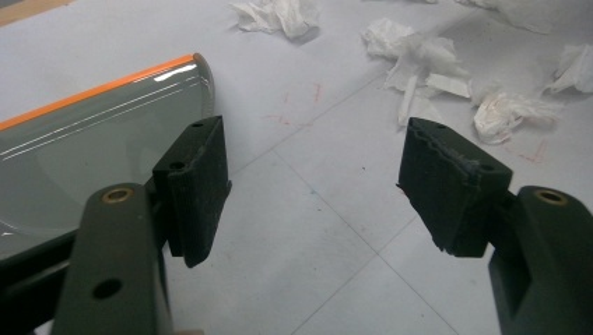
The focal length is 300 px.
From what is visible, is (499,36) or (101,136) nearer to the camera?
(101,136)

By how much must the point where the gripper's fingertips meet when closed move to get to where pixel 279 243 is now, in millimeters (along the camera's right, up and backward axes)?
(-14, -46, -59)

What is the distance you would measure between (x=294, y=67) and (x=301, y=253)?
0.498ft

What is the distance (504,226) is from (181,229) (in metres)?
0.082

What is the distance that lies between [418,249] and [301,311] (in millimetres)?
70

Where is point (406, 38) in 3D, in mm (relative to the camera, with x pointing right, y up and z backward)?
(89, 106, -247)

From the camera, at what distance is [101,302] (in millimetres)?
50

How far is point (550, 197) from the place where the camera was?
0.073 meters

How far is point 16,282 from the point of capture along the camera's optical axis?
64mm

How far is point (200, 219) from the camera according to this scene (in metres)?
0.082

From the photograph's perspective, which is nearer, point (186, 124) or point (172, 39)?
point (186, 124)

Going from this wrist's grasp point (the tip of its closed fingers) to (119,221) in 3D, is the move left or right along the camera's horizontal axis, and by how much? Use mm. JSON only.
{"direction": "left", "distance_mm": 44}

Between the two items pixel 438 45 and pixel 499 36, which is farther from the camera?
pixel 499 36

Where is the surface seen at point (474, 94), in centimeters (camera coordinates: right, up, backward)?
(13.0, 5.4, -21.9)

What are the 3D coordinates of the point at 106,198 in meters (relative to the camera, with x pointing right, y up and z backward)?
(-0.047, -0.008, -0.074)

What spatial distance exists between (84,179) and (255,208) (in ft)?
0.375

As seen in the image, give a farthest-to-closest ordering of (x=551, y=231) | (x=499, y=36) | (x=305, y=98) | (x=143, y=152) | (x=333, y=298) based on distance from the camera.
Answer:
(x=499, y=36)
(x=305, y=98)
(x=143, y=152)
(x=333, y=298)
(x=551, y=231)

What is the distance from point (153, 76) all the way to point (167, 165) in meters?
0.195

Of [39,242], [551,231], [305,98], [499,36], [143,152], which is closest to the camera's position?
[551,231]

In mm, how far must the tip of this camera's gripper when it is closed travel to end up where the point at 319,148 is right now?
93

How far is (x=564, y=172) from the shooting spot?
0.181 metres

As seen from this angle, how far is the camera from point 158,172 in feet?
0.255

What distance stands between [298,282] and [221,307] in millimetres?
40

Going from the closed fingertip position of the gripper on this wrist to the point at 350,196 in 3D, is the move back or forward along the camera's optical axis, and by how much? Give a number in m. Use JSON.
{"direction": "forward", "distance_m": 0.072}

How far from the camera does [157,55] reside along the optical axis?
263 mm

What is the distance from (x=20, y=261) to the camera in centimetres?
6.5

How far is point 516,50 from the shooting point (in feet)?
0.798
